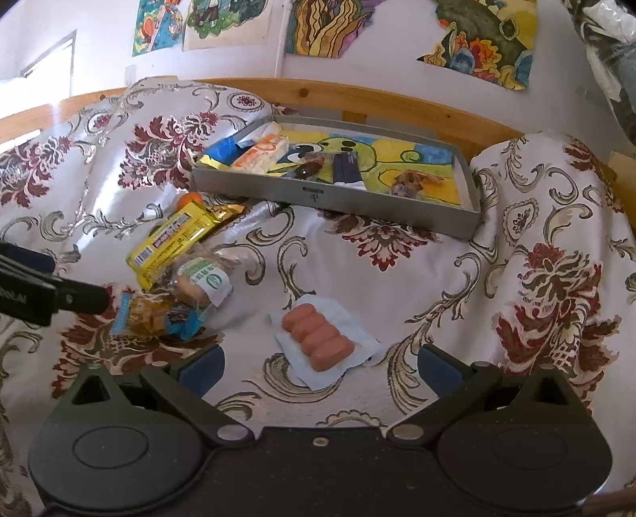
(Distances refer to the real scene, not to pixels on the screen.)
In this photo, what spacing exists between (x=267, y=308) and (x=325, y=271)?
67 mm

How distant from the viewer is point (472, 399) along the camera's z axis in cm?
6.1

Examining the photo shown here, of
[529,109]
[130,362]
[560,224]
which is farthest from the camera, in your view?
[529,109]

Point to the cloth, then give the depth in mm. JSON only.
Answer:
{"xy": [358, 259], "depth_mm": 294}

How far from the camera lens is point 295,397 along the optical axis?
18.8 cm

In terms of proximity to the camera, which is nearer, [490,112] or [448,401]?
[448,401]

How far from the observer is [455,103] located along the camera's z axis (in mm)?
512

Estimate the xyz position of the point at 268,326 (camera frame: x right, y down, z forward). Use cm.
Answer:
(-4.2, 5.8, 24.7)

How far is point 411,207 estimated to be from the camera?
298mm

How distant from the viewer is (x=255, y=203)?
14.06 inches

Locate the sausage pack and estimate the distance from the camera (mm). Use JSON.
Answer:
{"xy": [318, 337], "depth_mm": 225}

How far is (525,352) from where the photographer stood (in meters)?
0.179

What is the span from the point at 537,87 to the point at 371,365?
646 millimetres

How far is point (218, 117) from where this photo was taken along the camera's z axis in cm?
44.8

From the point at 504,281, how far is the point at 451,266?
0.060m

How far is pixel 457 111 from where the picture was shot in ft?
1.519

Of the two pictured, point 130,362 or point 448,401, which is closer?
point 448,401

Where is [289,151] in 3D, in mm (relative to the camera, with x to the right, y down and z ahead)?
(-47, -176, 468)

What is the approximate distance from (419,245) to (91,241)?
374 millimetres
